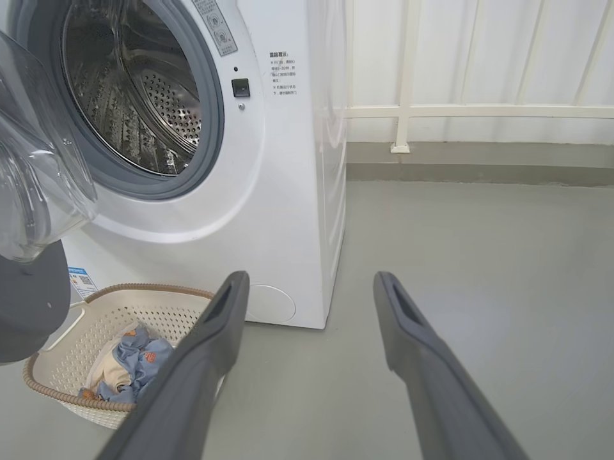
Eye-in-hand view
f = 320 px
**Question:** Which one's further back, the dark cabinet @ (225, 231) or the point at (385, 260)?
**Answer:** Not in the image

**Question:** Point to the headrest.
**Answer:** Not in the image

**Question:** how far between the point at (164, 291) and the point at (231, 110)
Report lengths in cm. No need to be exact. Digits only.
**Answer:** 36

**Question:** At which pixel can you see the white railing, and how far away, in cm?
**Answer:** (531, 113), 107 centimetres

